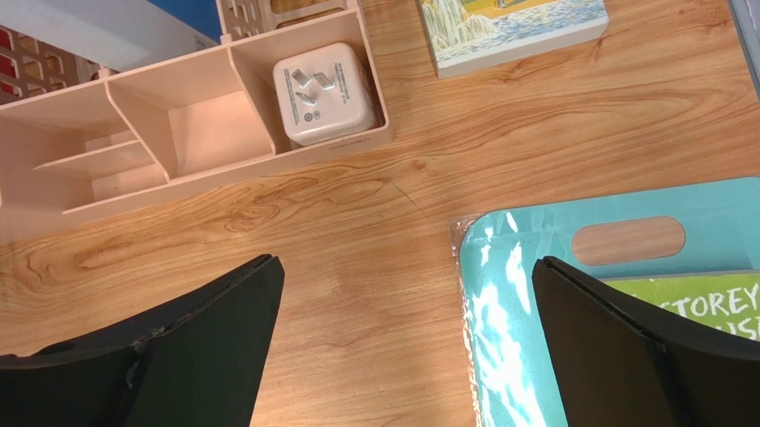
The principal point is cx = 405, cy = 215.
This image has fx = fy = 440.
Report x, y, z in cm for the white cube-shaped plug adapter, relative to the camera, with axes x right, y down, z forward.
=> (-5.3, -8.4, 27.8)
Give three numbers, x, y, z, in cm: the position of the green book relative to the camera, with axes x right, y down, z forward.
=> (22.2, 5.9, 29.1)
